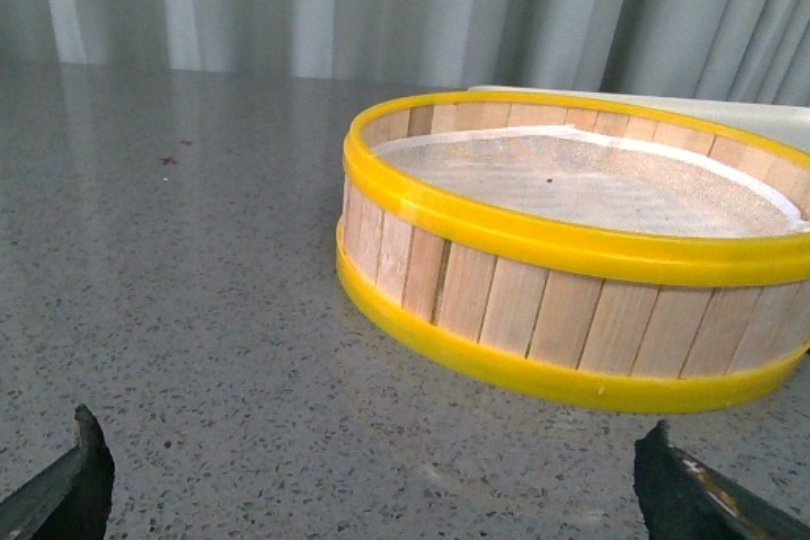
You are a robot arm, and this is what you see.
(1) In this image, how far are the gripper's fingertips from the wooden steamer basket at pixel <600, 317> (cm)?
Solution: The Euclidean distance from the gripper fingertips to the wooden steamer basket at pixel <600, 317> is 14.5 cm.
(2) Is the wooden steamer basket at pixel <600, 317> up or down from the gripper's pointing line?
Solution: To aim directly at the wooden steamer basket at pixel <600, 317>, the end effector must shift, in its own frame, down.
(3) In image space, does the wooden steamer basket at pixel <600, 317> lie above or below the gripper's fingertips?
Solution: In the image, the wooden steamer basket at pixel <600, 317> is above the gripper's fingertips.
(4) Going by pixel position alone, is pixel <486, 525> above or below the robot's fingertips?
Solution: In the photo, pixel <486, 525> is below the robot's fingertips.
